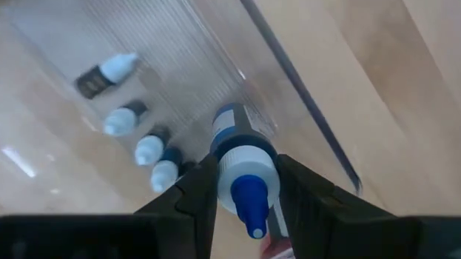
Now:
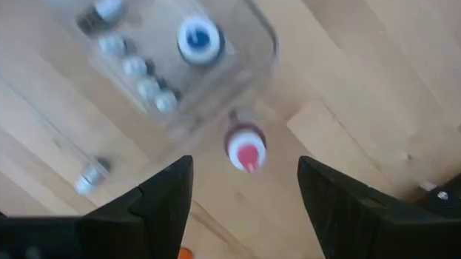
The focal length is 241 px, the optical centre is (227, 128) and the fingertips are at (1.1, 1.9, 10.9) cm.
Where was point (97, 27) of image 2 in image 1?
[102, 91]
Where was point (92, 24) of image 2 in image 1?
[99, 89]
